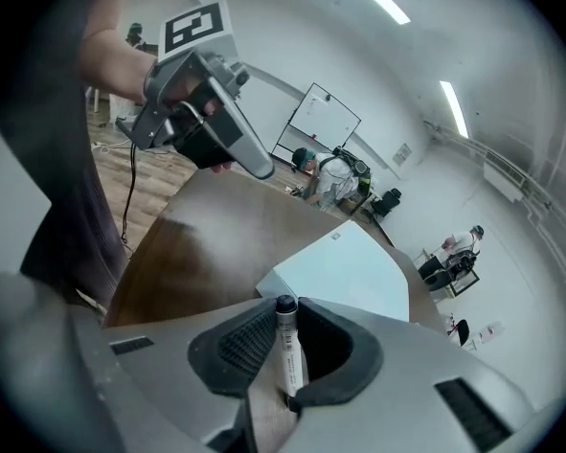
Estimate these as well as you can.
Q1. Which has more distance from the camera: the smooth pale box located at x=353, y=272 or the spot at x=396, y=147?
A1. spot at x=396, y=147

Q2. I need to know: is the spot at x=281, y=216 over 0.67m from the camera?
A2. no

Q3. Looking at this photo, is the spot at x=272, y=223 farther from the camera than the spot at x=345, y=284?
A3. yes

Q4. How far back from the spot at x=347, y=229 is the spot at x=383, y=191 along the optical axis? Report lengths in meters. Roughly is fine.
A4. 3.32

